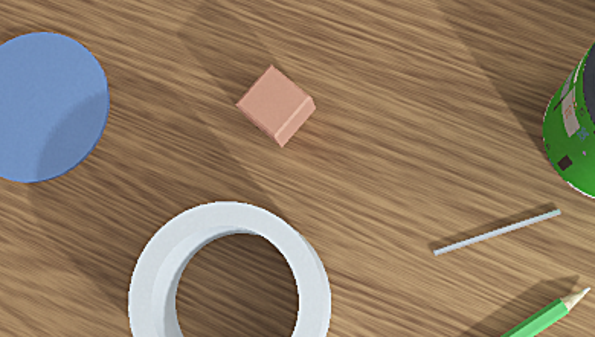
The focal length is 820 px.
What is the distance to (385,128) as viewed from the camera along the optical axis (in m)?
0.473

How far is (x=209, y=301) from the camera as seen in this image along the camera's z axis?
1.538 feet

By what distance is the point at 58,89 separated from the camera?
0.495 meters

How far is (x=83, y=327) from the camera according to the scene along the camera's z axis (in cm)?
47.4

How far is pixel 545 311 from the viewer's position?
44.1cm

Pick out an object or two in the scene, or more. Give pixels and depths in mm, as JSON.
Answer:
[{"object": "coaster", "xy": [35, 107], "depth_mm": 495}, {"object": "block", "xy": [276, 105], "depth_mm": 451}]
